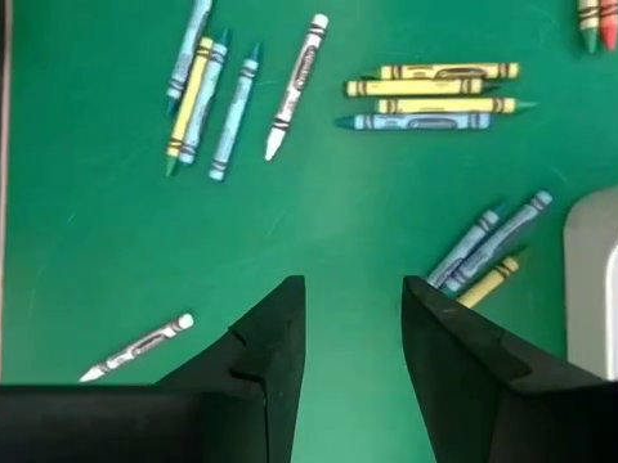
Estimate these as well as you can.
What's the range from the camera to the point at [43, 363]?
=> 30.2 cm
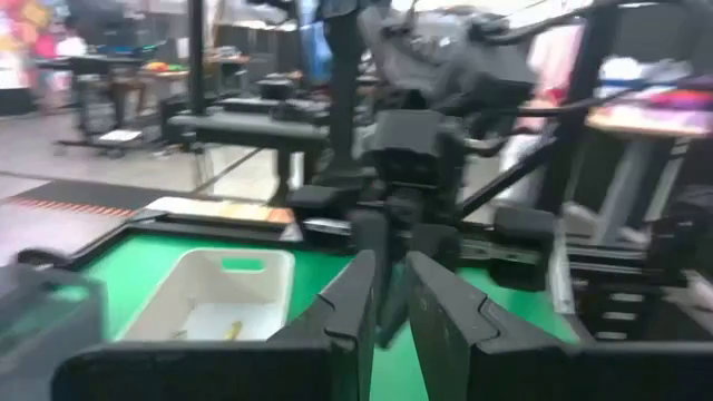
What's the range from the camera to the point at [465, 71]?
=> 25.6 cm
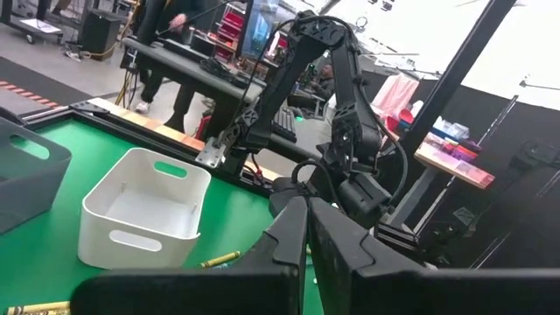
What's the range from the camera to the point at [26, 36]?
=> 326.6 cm
